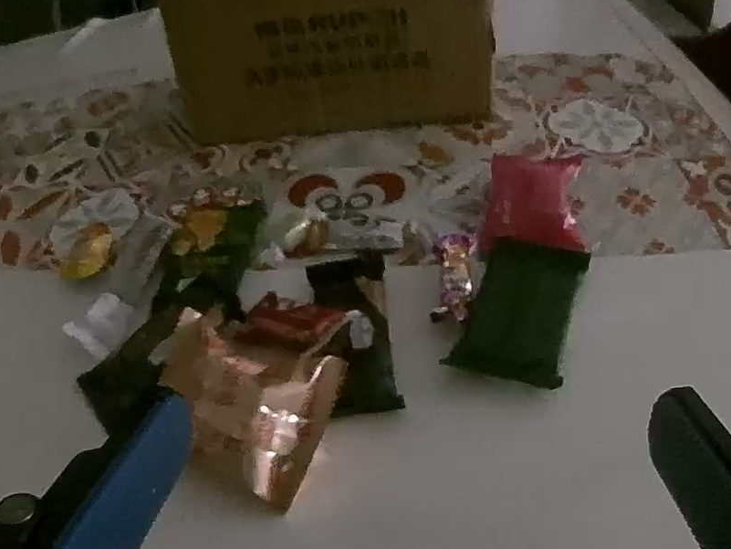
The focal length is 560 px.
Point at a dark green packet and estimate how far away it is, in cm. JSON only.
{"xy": [521, 309], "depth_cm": 25.3}
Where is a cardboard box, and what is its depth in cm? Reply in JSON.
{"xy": [318, 20], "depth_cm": 34.9}
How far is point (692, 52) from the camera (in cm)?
63.7
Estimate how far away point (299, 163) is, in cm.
38.3
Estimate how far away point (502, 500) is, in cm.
19.5
